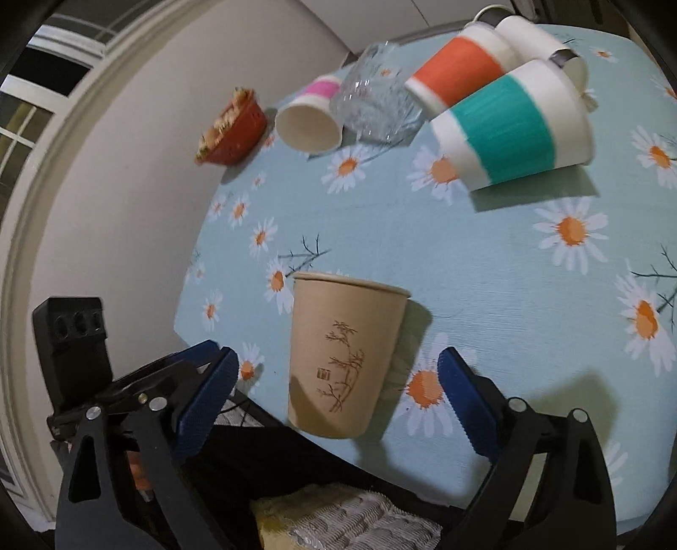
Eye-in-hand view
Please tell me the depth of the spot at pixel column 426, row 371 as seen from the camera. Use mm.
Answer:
Relative to the camera, the spot at pixel column 426, row 371 sits at a depth of 145 mm.
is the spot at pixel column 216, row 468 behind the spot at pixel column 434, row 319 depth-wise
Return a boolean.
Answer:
True
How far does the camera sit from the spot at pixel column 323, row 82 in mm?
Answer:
Judging by eye, the spot at pixel column 323, row 82 is 237 mm from the camera.
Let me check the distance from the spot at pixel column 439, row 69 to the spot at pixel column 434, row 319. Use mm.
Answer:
The real-world distance between the spot at pixel column 439, row 69 and the spot at pixel column 434, row 319 is approximately 180 mm.
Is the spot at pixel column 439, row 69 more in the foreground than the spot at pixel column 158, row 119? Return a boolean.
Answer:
True
